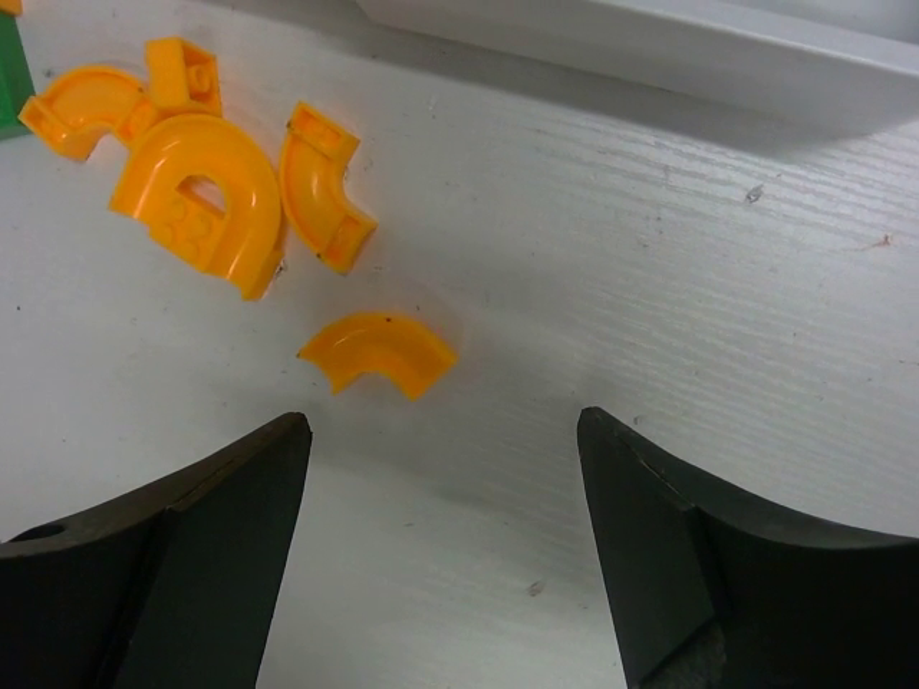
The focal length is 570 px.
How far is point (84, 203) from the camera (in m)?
0.168
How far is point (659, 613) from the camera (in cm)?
8.9
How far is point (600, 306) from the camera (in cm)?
15.0
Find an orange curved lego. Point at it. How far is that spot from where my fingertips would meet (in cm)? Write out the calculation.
Where the fingertips would meet: pixel (442, 422), depth ≈ 14.9 cm
Orange curved lego: pixel (234, 243), depth ≈ 15.4 cm
Forward = object depth - fingertip depth = 15.4 - 14.9 = 0.5 cm
Right of the fingertips ≈ -5.7 cm
Down from the fingertips ≈ -4.8 cm
Straight-line distance = √(forward² + right² + down²) = √(0.5² + (-5.7)² + (-4.8)²) = 7.5 cm
